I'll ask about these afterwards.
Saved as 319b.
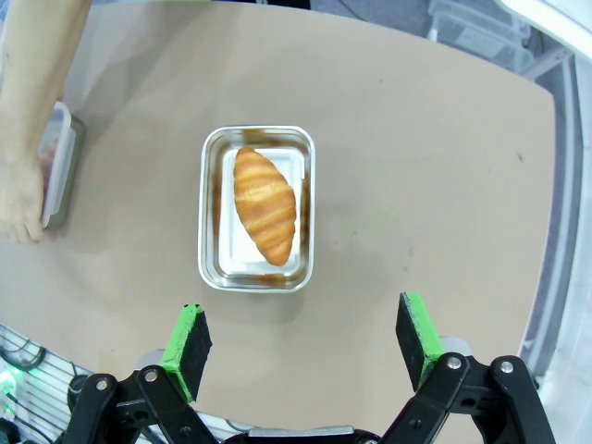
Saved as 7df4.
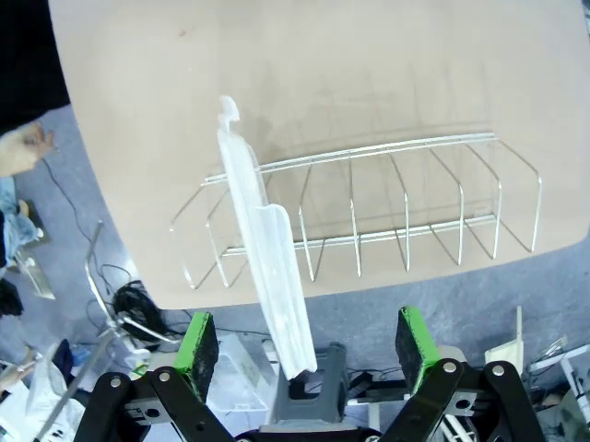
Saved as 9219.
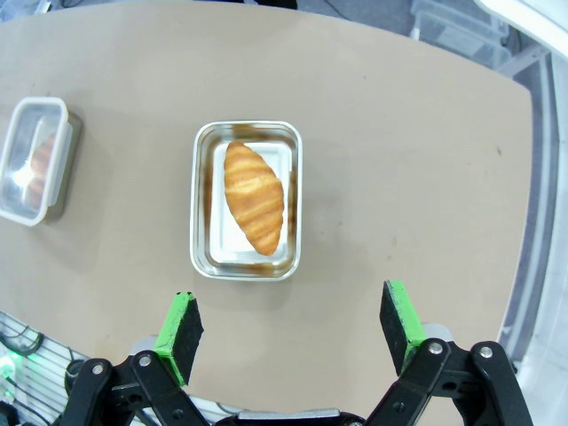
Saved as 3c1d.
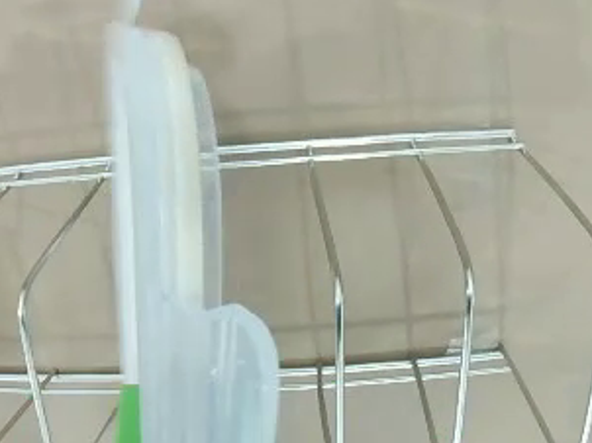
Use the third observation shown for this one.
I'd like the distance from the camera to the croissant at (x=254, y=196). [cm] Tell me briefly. Somewhere near 36.6 cm.
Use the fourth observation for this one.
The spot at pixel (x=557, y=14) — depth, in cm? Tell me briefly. Around 23.8 cm.
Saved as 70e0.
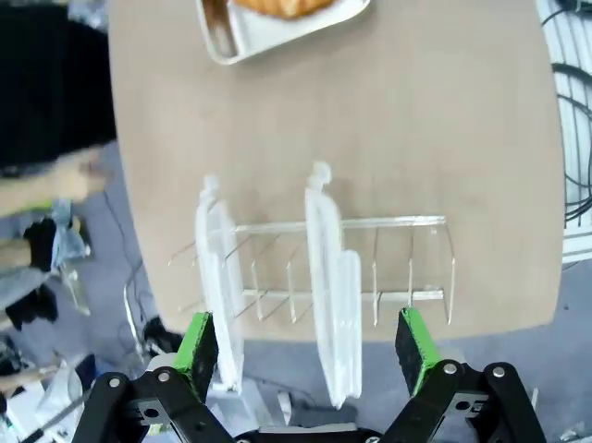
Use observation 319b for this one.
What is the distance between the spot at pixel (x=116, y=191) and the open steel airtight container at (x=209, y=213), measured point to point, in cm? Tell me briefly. Looks like 15.9 cm.
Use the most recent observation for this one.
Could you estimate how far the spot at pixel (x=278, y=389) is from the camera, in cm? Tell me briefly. It's about 164.3 cm away.
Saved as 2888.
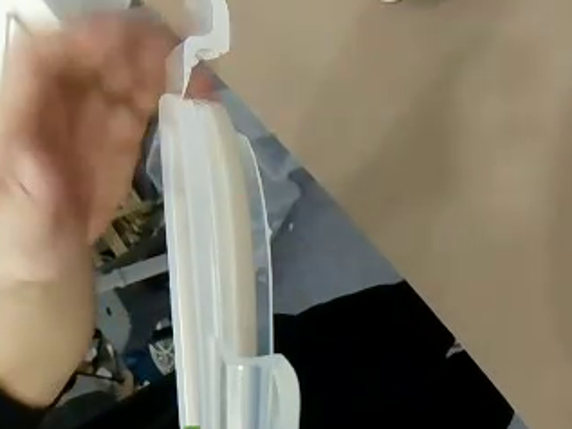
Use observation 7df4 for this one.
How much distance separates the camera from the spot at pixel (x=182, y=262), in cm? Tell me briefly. Close to 39.4 cm.
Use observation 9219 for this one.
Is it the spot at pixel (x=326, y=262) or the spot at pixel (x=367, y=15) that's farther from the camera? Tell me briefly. The spot at pixel (x=367, y=15) is the more distant one.
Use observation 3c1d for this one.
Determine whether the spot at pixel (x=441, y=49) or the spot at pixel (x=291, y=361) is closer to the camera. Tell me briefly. It's the spot at pixel (x=441, y=49).
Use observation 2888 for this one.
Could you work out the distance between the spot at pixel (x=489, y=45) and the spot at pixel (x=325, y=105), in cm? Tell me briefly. Just about 18.5 cm.
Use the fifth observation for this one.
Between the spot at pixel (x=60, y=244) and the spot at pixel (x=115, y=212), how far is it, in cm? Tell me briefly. 41.0 cm or so.
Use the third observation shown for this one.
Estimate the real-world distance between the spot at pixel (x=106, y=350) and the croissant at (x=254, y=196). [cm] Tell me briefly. I'd say 33.7 cm.
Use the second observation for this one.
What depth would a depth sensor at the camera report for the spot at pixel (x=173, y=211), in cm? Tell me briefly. The depth is 36.5 cm.
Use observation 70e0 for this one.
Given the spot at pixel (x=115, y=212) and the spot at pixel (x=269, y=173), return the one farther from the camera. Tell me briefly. The more distant is the spot at pixel (x=115, y=212).
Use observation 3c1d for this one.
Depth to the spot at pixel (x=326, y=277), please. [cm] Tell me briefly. The spot at pixel (x=326, y=277) sits about 27.0 cm away.
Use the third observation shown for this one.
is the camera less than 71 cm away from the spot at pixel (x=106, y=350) yes
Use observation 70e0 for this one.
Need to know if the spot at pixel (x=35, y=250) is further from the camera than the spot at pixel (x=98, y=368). no
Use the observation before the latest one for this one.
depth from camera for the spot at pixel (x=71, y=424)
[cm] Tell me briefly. That's 159.8 cm.
